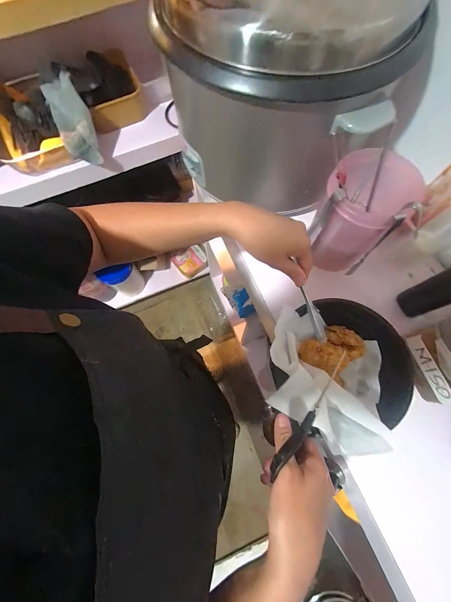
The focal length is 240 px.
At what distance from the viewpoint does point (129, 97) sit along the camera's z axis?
58.0cm

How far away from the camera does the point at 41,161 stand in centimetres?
56.5

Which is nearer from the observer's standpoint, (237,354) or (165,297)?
(237,354)

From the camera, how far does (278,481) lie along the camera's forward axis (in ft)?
0.751

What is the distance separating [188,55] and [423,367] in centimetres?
51.9

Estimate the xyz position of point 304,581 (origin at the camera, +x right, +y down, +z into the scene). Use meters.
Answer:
(0.063, 0.225, 0.192)

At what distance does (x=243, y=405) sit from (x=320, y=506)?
104.5cm

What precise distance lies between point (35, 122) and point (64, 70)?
14.7cm

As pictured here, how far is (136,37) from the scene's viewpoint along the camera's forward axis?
0.598 metres

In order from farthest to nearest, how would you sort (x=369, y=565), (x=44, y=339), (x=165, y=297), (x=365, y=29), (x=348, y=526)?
(x=165, y=297), (x=348, y=526), (x=369, y=565), (x=365, y=29), (x=44, y=339)

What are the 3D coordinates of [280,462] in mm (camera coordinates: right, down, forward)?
(54, 158, 233)

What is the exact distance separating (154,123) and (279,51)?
50.2 centimetres

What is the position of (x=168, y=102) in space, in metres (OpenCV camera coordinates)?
(-0.161, -0.556, 0.670)

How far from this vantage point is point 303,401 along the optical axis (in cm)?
31.5

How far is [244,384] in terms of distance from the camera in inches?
48.35

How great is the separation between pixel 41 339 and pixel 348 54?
41.1 centimetres

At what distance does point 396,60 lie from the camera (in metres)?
0.276

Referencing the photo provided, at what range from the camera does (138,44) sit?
24.31 inches

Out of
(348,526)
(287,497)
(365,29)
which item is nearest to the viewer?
(287,497)

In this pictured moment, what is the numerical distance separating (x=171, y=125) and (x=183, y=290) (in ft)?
2.883

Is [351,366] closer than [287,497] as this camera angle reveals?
No

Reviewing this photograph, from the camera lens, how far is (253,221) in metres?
0.267

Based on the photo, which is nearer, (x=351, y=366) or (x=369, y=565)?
(x=351, y=366)
